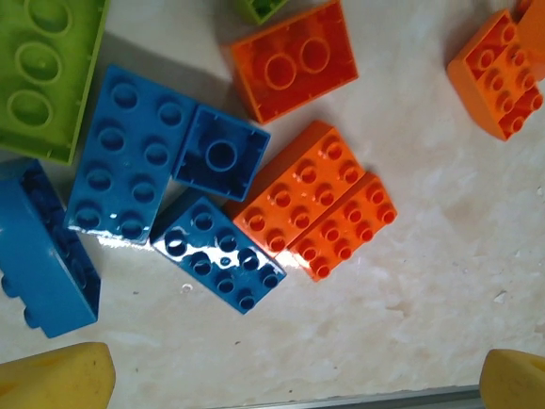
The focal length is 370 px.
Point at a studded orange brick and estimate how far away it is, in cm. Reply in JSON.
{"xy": [350, 223], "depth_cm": 20.7}
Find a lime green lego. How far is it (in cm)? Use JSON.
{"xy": [49, 37], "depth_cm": 12.0}
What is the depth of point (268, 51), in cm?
14.2
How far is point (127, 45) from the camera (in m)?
0.140
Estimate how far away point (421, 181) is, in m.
0.227
